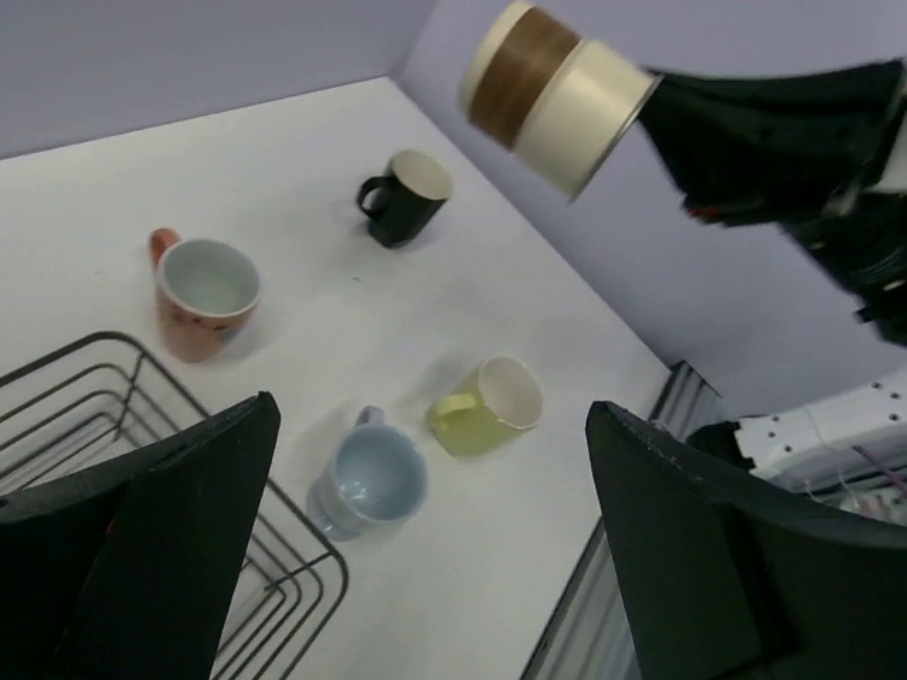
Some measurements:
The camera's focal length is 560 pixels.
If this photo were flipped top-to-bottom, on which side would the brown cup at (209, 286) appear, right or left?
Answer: left
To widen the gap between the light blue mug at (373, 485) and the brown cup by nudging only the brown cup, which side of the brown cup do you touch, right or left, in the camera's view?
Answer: right
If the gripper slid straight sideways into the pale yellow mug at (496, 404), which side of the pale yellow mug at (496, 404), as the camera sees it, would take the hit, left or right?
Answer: left
